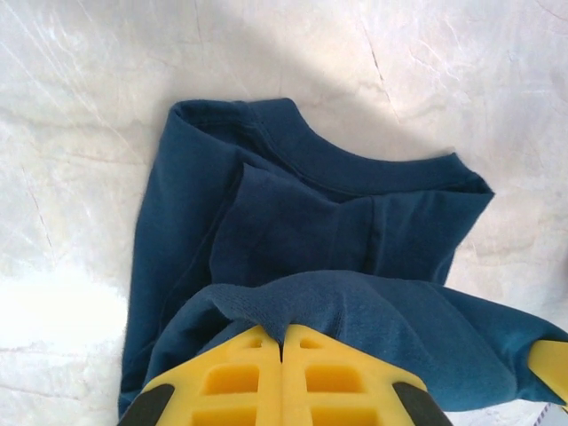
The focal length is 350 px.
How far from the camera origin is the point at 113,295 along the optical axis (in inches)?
6.79

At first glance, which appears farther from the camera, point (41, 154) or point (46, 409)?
point (46, 409)

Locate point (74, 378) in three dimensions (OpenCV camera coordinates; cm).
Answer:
(-10.6, 8.5, 17.8)

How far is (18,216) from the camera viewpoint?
14.3 centimetres

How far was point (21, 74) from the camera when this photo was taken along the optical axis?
0.128 metres

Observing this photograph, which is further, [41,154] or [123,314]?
[123,314]

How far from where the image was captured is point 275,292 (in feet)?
0.325

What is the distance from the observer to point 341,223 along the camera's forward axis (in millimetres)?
214

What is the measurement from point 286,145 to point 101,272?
111 mm

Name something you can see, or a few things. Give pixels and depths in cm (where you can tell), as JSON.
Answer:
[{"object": "collar", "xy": [355, 163], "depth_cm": 21.1}, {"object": "navy cloth", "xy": [355, 311]}]

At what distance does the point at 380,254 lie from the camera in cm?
23.3

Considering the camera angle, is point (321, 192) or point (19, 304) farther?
point (321, 192)

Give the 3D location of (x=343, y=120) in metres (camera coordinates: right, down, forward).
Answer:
(0.037, -0.054, 0.199)

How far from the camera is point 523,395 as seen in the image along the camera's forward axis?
17.9 cm

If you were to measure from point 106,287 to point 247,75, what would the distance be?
12.3cm

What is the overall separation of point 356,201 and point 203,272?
0.332 ft

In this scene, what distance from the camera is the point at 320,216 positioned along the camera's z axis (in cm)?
20.4

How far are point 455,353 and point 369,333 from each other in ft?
0.184
